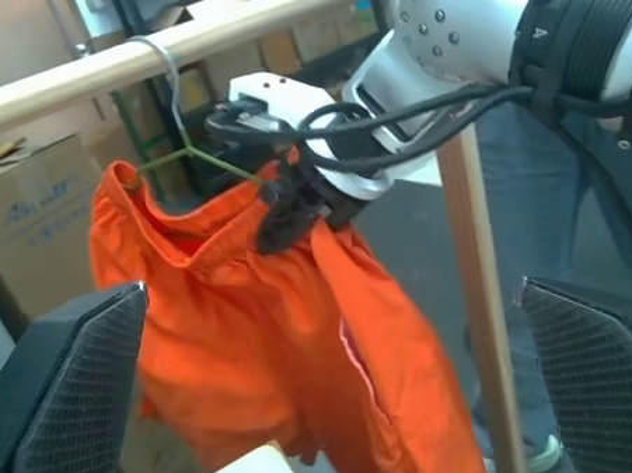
Distance of the spot at pixel (439, 409) from the lens (centimeters)? Number only.

40.4

Quick one: depth of the spot at pixel (20, 375) (centimeters)? Number only.

6.7

Which is farther from the spot the photo was taken from, the spot at pixel (624, 114) or the spot at pixel (237, 101)?

spot at pixel (237, 101)

From the camera's point of view, which is nearer: the spot at pixel (32, 427) or the spot at pixel (112, 414)?

spot at pixel (32, 427)

What's the as-the-crow-flies distance from the spot at pixel (32, 427) to the spot at pixel (112, 414) (centimeters)? Number only.

2.4

The spot at pixel (415, 121) — depth (centimeters)? Number only.

30.2

Kindly provide the distance between the spot at pixel (237, 101) and the spot at pixel (439, 409). Report lengths in centimeters. Number only.

25.9

